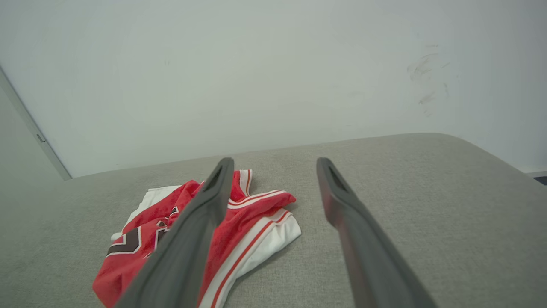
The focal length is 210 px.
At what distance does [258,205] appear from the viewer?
0.879 feet

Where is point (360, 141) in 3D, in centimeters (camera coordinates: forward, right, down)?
(47.5, 20.2, -2.3)

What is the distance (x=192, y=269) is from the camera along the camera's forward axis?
0.062m

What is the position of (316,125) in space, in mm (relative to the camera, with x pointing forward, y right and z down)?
(681, 143, -84)

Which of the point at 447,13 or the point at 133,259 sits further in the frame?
the point at 447,13

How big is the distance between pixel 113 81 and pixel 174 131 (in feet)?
0.839

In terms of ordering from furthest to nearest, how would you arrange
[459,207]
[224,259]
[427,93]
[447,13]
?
[427,93] > [447,13] > [459,207] > [224,259]

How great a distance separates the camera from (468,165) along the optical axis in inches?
13.03

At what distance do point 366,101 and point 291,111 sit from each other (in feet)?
0.761

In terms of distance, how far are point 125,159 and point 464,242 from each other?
1.011 metres

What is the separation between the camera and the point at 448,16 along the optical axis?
51.5 centimetres

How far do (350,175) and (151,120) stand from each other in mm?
701

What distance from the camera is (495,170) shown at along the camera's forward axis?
1.012 ft

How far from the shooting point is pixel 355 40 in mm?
565

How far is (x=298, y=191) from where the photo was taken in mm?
328

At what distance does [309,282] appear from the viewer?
8.19 inches

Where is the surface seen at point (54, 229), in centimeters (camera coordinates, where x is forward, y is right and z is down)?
(35.3, -39.1, 14.1)

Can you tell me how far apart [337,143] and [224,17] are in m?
0.466

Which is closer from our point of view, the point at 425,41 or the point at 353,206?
the point at 353,206

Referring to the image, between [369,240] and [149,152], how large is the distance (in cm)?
89.2

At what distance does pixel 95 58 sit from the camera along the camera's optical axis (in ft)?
2.176

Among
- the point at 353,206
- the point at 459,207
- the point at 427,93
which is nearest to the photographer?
the point at 353,206

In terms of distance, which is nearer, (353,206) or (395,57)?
(353,206)
